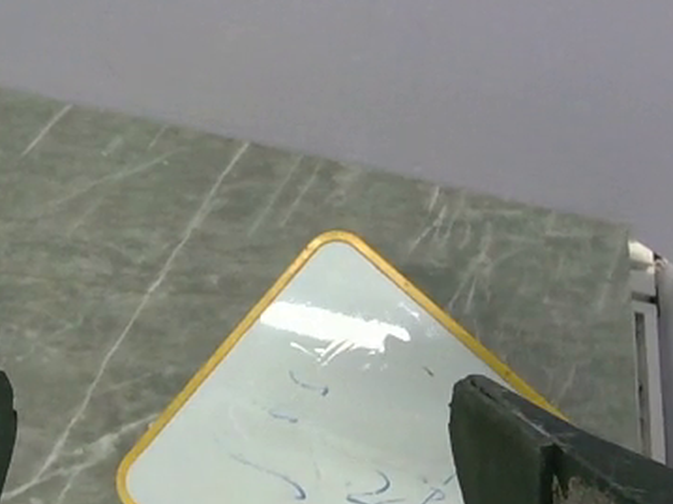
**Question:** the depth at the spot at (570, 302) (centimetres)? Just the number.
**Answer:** 59.7

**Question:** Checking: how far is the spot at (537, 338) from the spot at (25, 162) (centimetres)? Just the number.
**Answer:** 41.8

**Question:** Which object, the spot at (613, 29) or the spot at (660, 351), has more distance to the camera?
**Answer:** spot at (660, 351)

